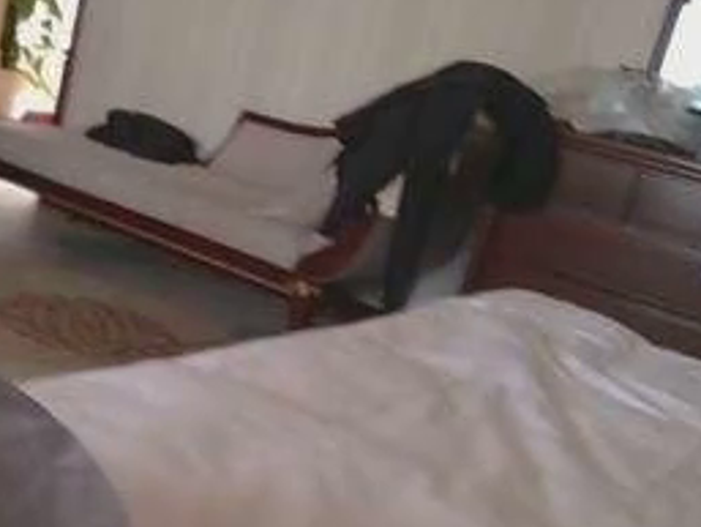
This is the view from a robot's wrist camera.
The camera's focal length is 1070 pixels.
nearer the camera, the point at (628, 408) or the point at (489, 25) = The point at (628, 408).
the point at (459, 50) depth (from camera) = 389 cm.
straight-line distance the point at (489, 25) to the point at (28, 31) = 321 cm.
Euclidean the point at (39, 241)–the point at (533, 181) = 190 cm.
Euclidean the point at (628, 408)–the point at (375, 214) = 197 cm.
